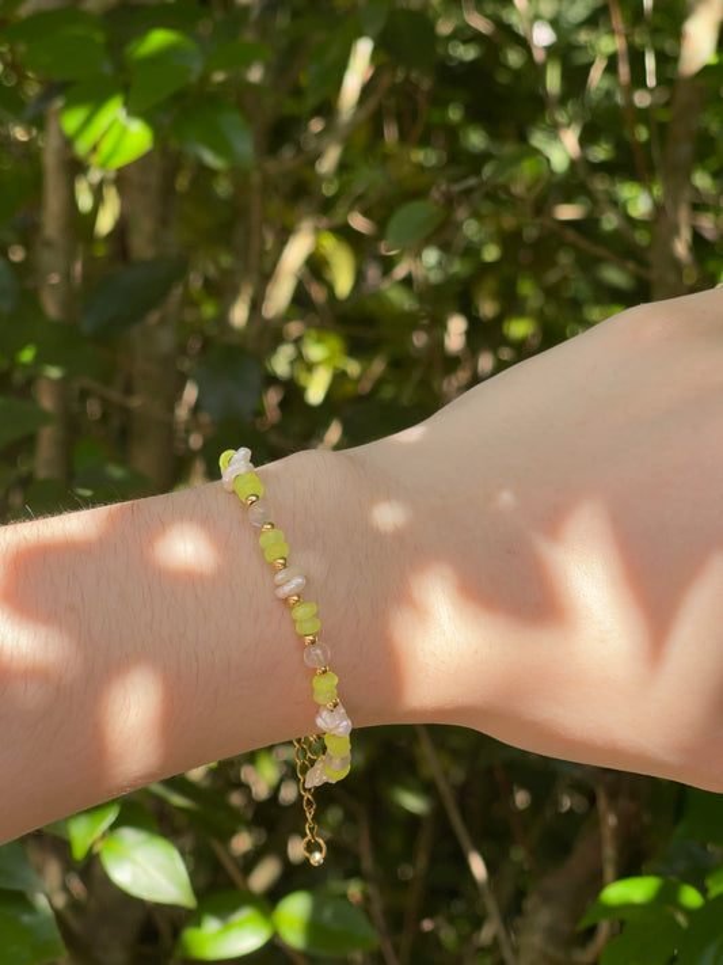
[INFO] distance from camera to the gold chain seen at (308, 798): 33.3 cm
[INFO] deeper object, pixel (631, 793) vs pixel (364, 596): pixel (631, 793)
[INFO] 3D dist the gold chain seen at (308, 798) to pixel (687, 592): 9.4 cm
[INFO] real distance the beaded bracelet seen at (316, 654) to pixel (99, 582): 4.2 cm
